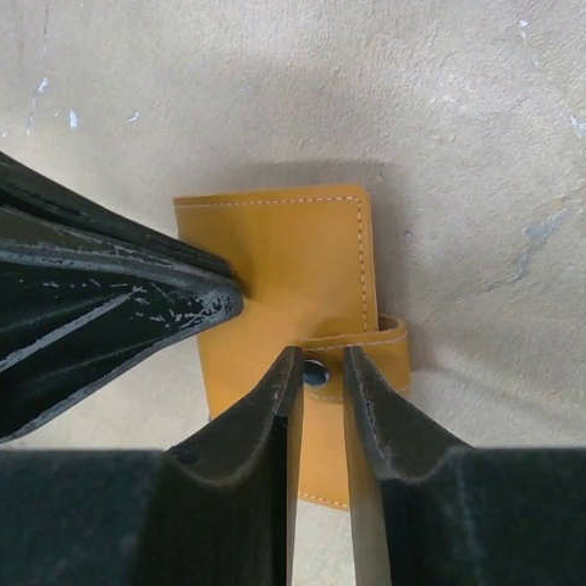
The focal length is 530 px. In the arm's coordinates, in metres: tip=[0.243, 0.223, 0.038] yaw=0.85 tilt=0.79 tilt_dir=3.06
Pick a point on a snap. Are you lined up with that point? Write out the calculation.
Snap: pixel (315, 372)
Where the gripper would land if it went straight down: (336, 346)
Error right in the image ≈ -0.006 m
Error up in the image ≈ -0.009 m
Image right, in the arm's axes = (cos(yaw), sin(yaw)) = (cos(0.85), sin(0.85)) = (0.660, 0.751)
Image up, in the arm's axes = (-sin(yaw), cos(yaw)) = (-0.751, 0.660)
Move = error right × image right + error up × image up = -0.006 × (0.660, 0.751) + (-0.009) × (-0.751, 0.660) = (0.003, -0.010) m
Target = tip + move = (0.243, 0.223) + (0.003, -0.010) = (0.246, 0.213) m
Length of the move = √(0.003² + (-0.010)²) = 0.010 m
Lined up (within 0.02 m)? 0.010 < 0.02, so yes
